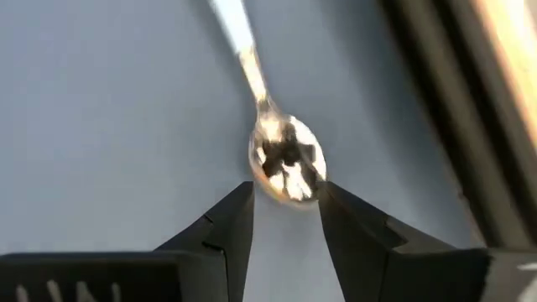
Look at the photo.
| fingertip approach offset of the thin spoon (m) | 0.01 |
| gripper-frame vertical shift to the thin spoon (m) | up 0.01 |
